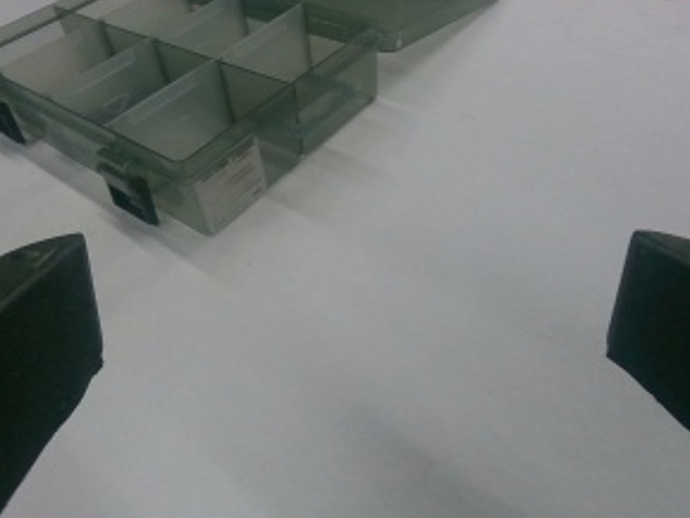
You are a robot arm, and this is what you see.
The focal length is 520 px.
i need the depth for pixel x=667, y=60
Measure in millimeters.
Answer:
279mm
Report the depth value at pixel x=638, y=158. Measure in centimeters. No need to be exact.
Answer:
23cm
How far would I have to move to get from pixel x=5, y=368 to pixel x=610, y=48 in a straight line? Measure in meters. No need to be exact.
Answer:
0.32m
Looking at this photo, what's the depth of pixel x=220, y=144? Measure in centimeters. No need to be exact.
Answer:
20cm
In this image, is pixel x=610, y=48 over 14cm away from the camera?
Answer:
yep
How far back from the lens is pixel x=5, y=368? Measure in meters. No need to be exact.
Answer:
0.06m
